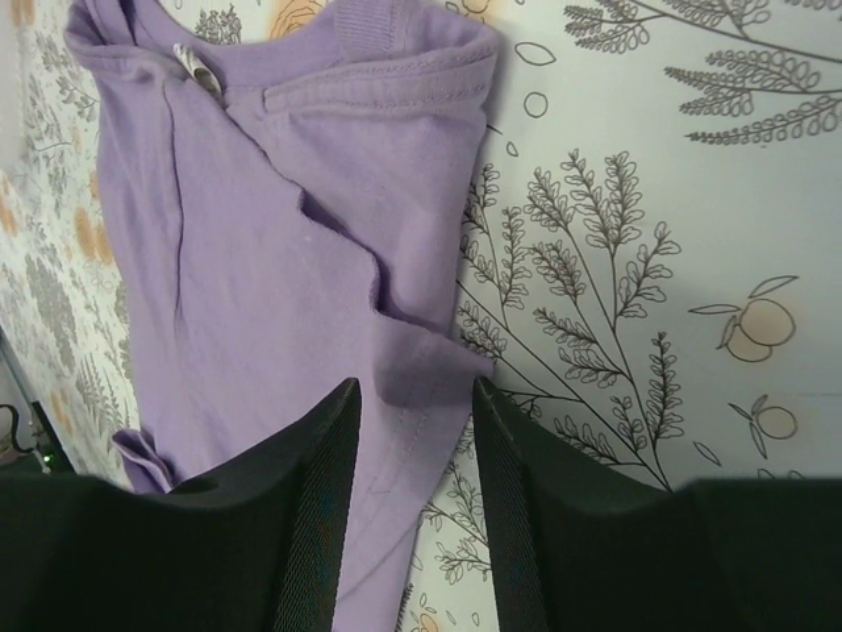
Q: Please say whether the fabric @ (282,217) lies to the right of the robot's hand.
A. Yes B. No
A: B.
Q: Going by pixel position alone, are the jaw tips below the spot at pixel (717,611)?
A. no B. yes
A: A.
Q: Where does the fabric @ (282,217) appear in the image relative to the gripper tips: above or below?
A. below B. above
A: B.
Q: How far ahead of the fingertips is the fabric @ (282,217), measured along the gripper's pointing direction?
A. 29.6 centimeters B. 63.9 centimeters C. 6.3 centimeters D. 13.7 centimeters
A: C.
